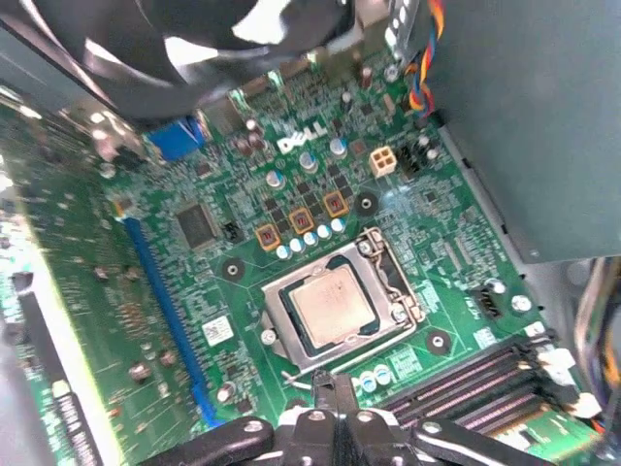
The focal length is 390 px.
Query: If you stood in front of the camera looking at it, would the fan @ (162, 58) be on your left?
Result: no
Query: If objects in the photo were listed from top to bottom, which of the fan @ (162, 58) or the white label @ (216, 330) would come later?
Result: the white label
